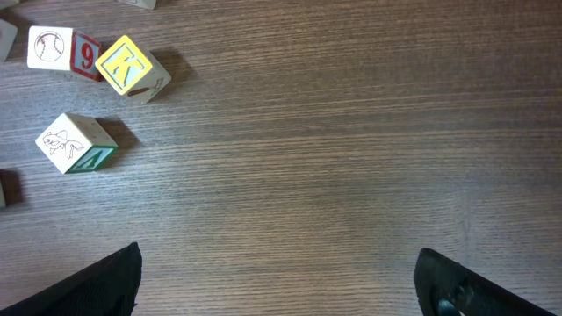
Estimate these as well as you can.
For alignment with the cream cube located at 63,51, how much vertical motion in the tool frame does the gripper need in centimetres?
5.7 cm up in the tool frame.

What's the lateral misalignment of the cream cube located at 63,51 relative to the jaws in centimetres?
Approximately 14.5 cm left.

how far in front of the tool tip is the cream cube located at 63,51, along the approach
In centimetres, please.
Approximately 13.0 cm.

